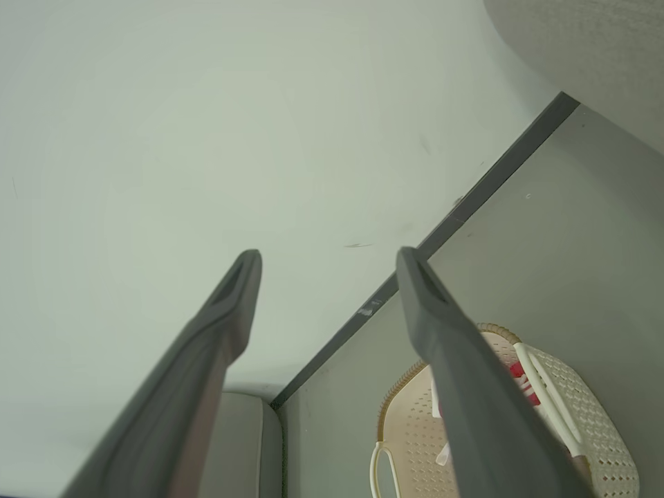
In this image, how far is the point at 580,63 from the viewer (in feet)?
0.821

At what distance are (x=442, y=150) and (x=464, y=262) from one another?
0.757 ft

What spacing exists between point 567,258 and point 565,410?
0.265 metres

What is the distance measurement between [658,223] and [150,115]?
70.0cm

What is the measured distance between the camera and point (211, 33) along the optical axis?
43.1 centimetres

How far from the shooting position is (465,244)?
0.714 meters

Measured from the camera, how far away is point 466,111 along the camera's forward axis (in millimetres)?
554

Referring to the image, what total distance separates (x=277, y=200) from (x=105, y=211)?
0.327m

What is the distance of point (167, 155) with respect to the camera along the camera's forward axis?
55.1 cm

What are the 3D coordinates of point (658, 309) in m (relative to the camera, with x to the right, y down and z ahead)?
(0.379, 0.070, 0.407)

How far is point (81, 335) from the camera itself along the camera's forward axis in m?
0.894

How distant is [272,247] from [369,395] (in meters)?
0.440

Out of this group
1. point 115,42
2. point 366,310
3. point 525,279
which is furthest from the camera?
point 366,310

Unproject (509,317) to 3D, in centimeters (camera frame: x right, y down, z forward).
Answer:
(28.9, 11.2, 57.5)

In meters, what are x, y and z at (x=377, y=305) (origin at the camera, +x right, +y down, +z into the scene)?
(0.119, 0.149, 0.909)

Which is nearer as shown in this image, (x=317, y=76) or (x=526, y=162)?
(x=317, y=76)

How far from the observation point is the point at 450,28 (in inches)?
18.17

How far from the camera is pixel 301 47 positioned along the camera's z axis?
45.8 cm

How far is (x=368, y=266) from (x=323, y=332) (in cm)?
29.6

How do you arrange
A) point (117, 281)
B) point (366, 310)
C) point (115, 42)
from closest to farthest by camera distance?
point (115, 42)
point (117, 281)
point (366, 310)

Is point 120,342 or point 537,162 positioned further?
point 120,342

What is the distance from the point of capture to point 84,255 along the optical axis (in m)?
0.694

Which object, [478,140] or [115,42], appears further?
[478,140]
